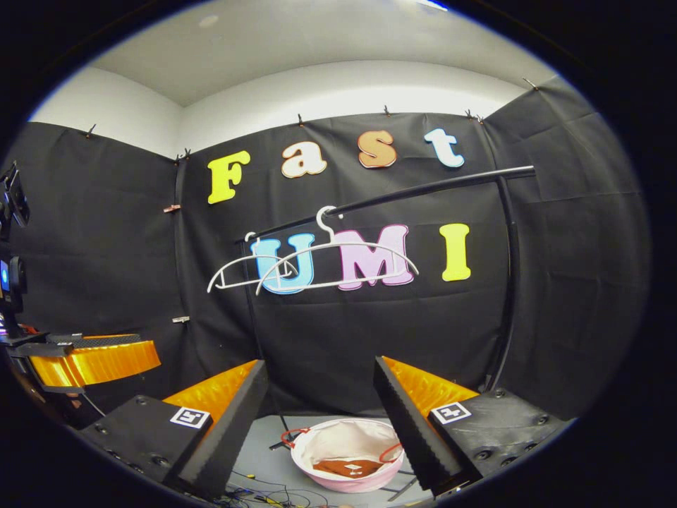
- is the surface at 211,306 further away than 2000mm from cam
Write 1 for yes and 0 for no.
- 0
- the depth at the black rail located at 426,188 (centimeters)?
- 34.3cm
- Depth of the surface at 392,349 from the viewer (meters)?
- 0.964m
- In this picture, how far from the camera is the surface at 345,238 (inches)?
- 39.4in
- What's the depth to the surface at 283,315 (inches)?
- 39.8in
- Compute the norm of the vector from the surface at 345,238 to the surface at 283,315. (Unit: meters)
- 0.502m
